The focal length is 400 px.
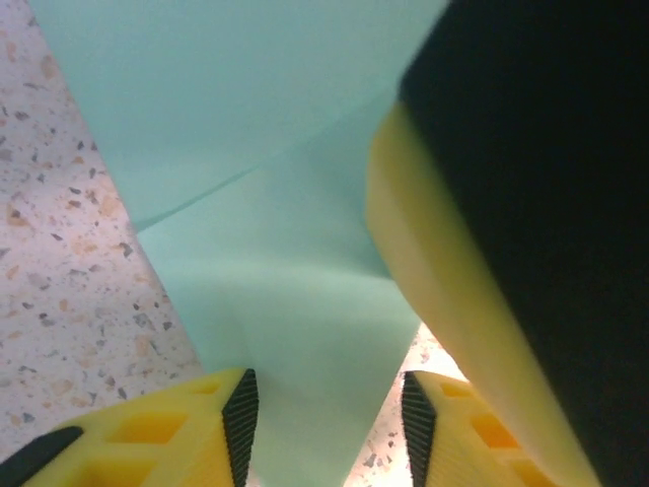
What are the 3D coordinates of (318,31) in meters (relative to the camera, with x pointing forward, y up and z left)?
(0.108, 0.058, 0.002)

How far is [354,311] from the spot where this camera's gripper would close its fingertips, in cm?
2.2

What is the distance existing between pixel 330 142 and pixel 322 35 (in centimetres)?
3.0

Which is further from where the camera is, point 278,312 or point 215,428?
point 278,312

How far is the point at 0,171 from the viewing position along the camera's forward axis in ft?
0.302

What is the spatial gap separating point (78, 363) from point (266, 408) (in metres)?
0.047

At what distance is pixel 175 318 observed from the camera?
99mm

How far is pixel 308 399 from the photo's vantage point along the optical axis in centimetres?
10.4

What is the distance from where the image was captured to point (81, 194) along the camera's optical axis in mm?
95

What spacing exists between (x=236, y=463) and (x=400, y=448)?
0.173 feet

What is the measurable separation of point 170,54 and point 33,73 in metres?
0.032

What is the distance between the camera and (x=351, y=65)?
0.359 feet

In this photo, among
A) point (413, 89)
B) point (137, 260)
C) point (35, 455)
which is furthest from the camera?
point (137, 260)

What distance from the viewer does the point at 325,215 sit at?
0.107m

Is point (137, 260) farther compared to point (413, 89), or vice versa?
point (137, 260)

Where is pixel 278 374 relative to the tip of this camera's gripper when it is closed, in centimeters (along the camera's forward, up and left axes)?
(1.0, 0.0, 1.3)

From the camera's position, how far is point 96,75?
0.097 meters

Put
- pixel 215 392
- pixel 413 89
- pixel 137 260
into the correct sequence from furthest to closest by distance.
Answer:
1. pixel 137 260
2. pixel 215 392
3. pixel 413 89

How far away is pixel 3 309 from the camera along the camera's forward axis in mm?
92

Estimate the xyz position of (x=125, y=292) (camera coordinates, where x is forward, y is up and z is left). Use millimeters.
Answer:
(97, -12, 49)

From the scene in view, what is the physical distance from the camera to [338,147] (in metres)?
0.108

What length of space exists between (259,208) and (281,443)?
0.062 m

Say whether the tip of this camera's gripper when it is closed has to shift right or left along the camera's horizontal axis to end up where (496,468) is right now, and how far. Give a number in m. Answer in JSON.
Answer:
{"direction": "right", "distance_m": 0.022}

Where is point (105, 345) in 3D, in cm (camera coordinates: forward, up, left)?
(9.6, -2.5, 5.3)

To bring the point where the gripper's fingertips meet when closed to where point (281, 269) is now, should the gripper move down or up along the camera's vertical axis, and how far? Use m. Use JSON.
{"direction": "up", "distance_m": 0.027}

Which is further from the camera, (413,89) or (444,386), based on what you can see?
(444,386)
